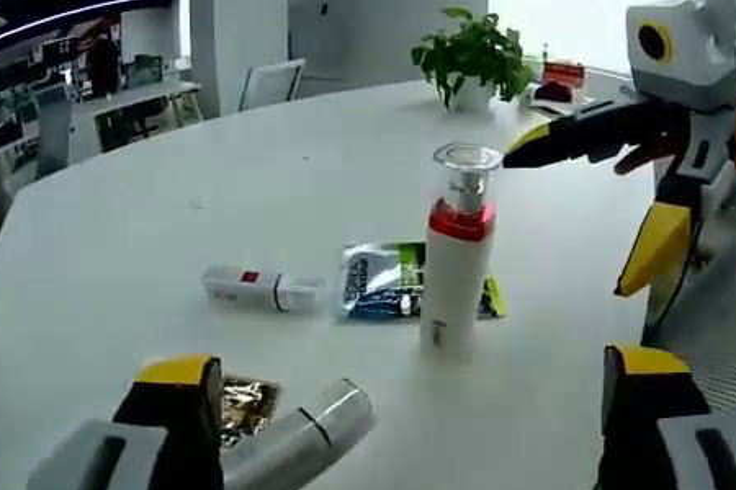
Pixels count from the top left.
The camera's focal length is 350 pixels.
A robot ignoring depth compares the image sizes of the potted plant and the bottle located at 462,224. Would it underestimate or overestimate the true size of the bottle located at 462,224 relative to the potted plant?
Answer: overestimate
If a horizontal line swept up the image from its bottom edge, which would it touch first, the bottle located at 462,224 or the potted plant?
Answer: the bottle
